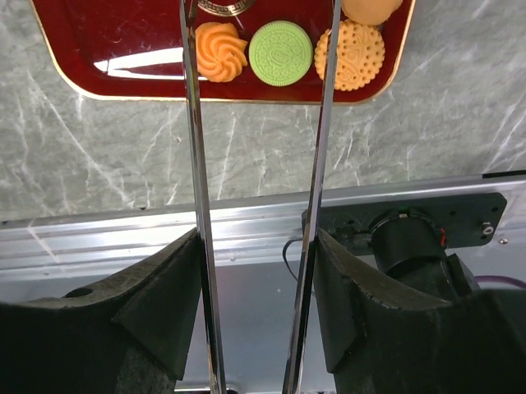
> Measured from the camera, what are the coordinates of the orange swirl cookie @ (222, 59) along x right, y down, z forward? Please use cm.
-3.3, -9.5, 22.5
